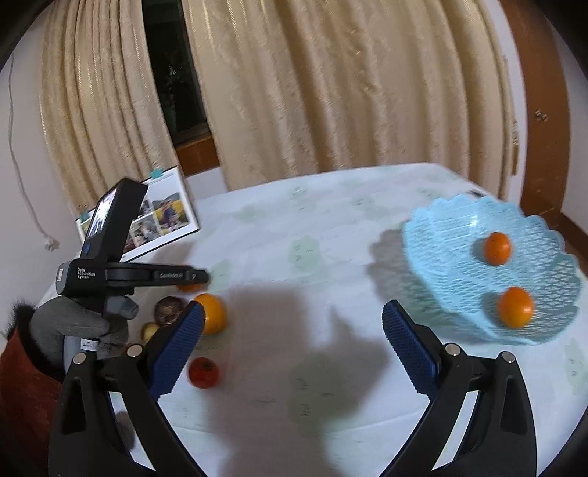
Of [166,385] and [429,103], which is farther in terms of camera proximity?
[429,103]

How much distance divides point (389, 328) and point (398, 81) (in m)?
0.83

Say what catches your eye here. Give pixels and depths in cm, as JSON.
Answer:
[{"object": "small red fruit", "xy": [204, 372], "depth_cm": 15.0}]

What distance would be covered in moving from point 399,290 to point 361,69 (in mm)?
641

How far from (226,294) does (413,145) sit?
79.9 centimetres

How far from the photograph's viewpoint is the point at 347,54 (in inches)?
19.94

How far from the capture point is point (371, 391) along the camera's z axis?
0.13 meters

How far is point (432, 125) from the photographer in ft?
1.95

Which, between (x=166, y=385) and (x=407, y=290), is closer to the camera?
(x=166, y=385)

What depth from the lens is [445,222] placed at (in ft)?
0.75

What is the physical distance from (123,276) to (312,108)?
2.244 feet

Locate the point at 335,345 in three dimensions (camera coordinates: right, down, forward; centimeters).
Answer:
(3.7, 8.9, 17.6)

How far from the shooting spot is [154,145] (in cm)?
58.9

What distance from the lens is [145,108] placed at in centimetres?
52.3

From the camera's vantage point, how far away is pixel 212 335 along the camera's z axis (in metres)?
0.21

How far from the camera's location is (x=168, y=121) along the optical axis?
734 mm

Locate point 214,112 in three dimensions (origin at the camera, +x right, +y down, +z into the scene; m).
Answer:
(-0.227, -0.379, 0.563)

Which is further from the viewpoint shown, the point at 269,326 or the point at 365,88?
the point at 365,88
